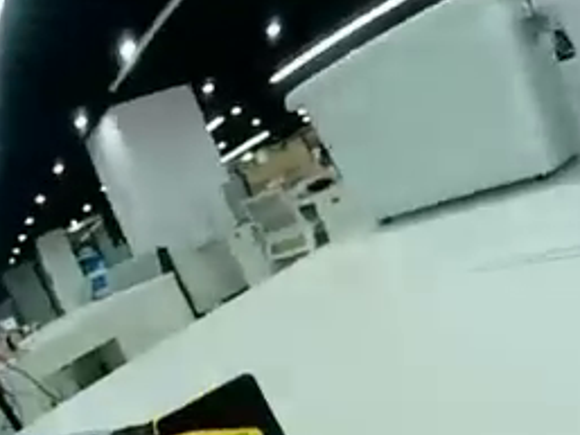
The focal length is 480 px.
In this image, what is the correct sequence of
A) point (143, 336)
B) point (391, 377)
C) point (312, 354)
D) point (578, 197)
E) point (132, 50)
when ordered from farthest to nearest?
point (132, 50)
point (143, 336)
point (578, 197)
point (312, 354)
point (391, 377)

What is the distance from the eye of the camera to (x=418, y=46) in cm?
61.8

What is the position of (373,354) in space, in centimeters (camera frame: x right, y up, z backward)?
(5.3, -8.7, -29.0)

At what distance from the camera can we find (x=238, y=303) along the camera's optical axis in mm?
679

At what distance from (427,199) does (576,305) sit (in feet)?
1.725

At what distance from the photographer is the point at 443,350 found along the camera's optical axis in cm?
25.0

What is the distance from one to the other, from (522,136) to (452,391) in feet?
1.622

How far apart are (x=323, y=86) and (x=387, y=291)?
0.443 meters

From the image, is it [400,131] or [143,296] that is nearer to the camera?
[400,131]

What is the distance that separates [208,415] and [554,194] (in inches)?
18.71

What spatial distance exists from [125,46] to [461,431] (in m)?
4.455

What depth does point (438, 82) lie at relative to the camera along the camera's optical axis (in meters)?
0.629

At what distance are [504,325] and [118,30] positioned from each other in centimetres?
417.2

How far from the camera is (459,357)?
23.5cm

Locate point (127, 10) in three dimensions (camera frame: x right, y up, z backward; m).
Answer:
(-1.320, 1.735, -3.485)

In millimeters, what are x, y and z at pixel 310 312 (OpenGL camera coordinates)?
(20, -92, -459)

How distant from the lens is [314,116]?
2.620 ft

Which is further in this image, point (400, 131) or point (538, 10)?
point (400, 131)

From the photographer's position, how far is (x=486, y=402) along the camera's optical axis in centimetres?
18.2

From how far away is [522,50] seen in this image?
558 mm

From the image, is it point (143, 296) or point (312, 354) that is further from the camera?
point (143, 296)

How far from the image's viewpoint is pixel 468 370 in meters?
0.217

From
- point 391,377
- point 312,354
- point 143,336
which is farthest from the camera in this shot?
point 143,336
